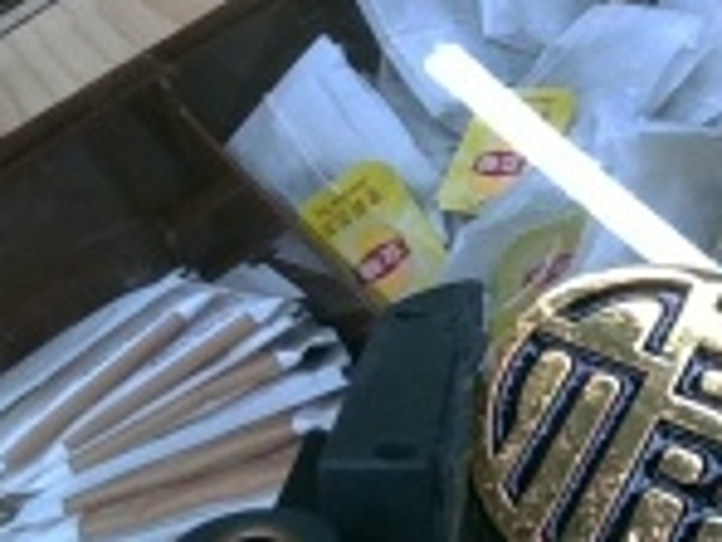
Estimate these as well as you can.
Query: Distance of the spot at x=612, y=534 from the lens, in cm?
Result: 8.0 cm.
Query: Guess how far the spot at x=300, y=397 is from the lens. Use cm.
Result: 20.5 cm.
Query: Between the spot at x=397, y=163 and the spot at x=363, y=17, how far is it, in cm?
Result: 4.1 cm.
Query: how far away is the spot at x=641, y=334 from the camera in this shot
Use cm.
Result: 8.8 cm.
